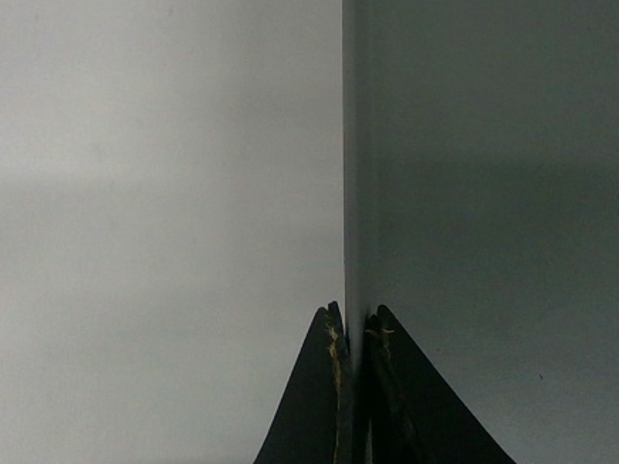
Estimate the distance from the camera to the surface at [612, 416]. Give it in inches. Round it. Roughly 4 inches from the viewpoint.
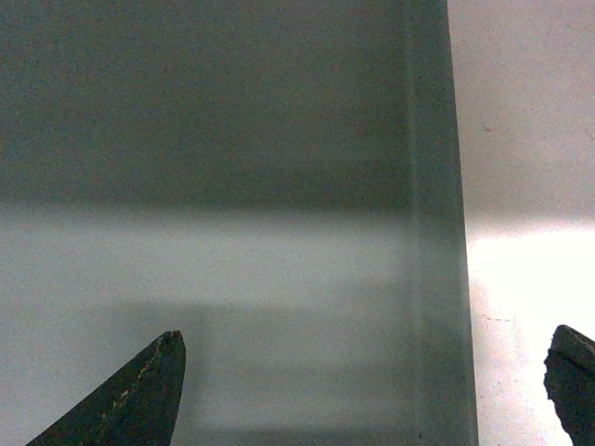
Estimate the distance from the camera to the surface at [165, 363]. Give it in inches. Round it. Roughly 4 inches from the viewpoint.
